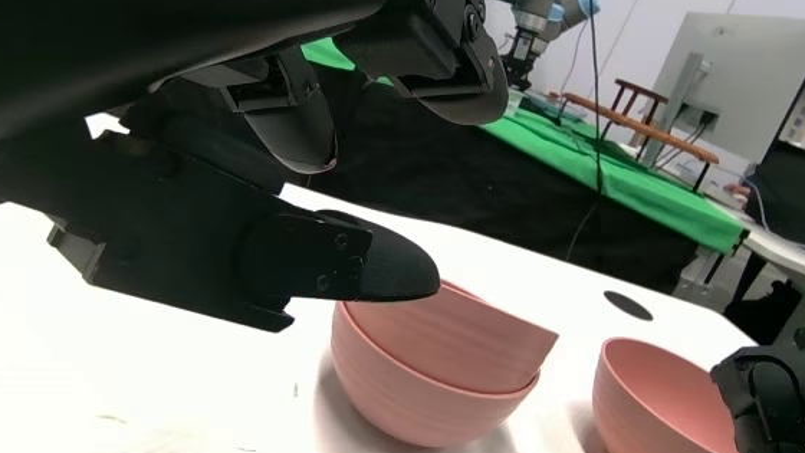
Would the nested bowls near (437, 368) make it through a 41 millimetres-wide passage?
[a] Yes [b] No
b

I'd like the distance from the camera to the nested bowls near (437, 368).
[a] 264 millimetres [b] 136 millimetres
a

